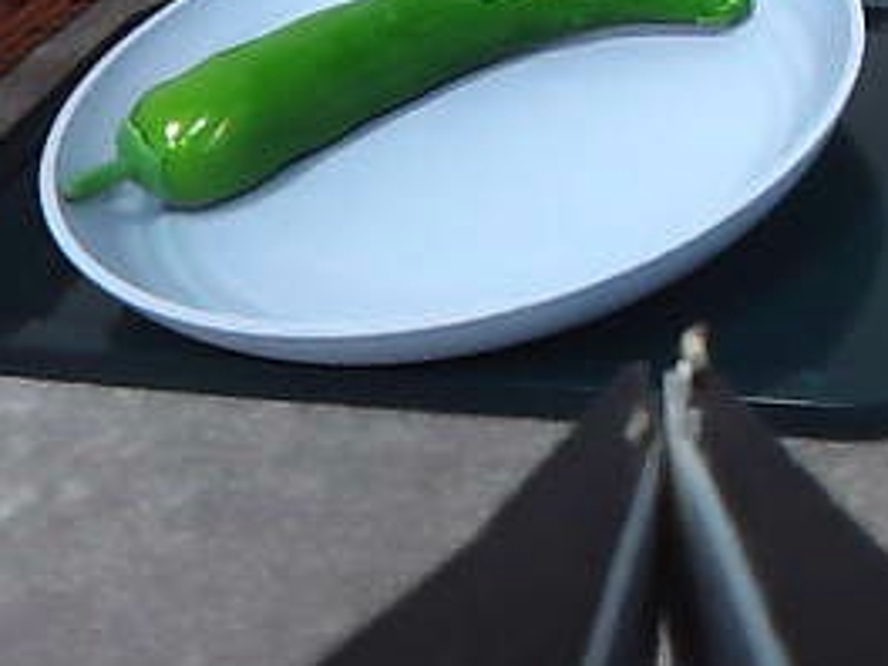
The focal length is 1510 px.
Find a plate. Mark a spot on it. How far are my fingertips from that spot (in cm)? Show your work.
Where the fingertips would meet: at (678, 476), depth ≈ 12.3 cm
Plate: at (576, 176), depth ≈ 36.5 cm
Forward = object depth - fingertip depth = 36.5 - 12.3 = 24.2 cm
Right of the fingertips ≈ -2.3 cm
Down from the fingertips ≈ -1.4 cm
Straight-line distance = sqrt(forward^2 + right^2 + down^2) = sqrt(24.2^2 + (-2.3)^2 + (-1.4)^2) = 24.3 cm
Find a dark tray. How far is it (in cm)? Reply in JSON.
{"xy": [852, 311], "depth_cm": 31.4}
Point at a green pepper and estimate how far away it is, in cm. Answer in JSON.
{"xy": [284, 92], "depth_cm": 37.1}
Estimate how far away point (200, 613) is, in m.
0.277
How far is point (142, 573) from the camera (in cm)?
28.7
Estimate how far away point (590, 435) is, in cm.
11.3
